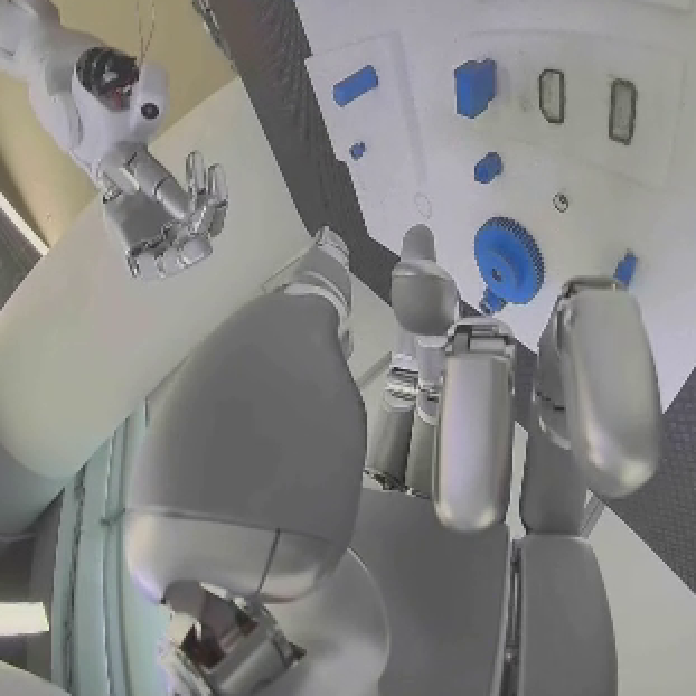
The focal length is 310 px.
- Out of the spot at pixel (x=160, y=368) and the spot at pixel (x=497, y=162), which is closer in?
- the spot at pixel (x=497, y=162)
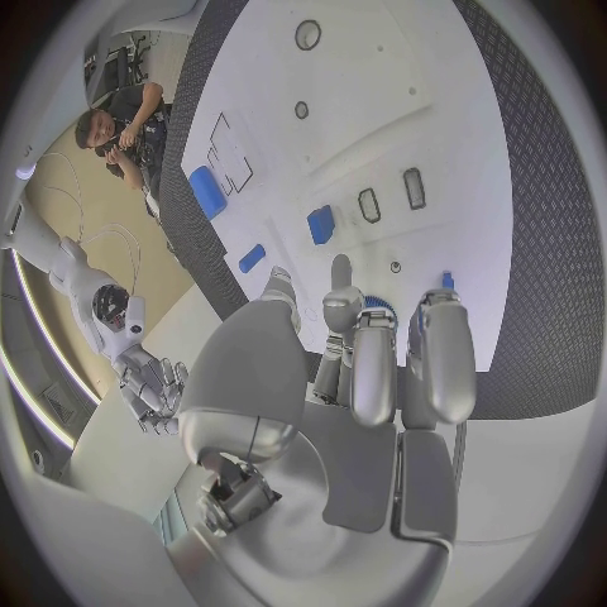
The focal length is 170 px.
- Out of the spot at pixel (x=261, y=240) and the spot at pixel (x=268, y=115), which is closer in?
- the spot at pixel (x=268, y=115)
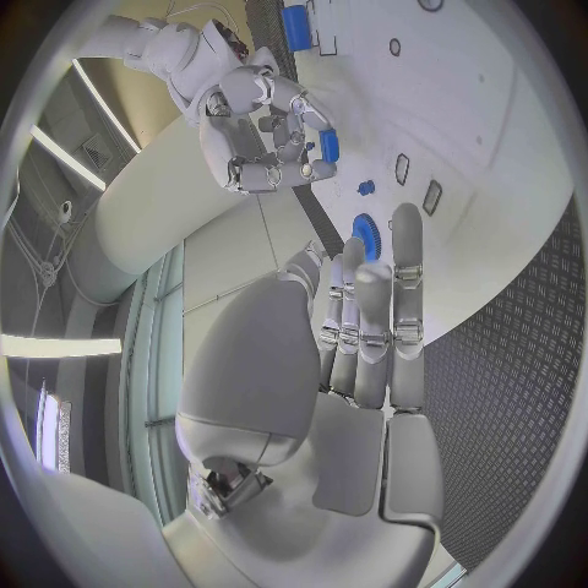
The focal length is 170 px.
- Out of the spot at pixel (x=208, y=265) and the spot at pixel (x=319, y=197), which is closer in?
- the spot at pixel (x=319, y=197)
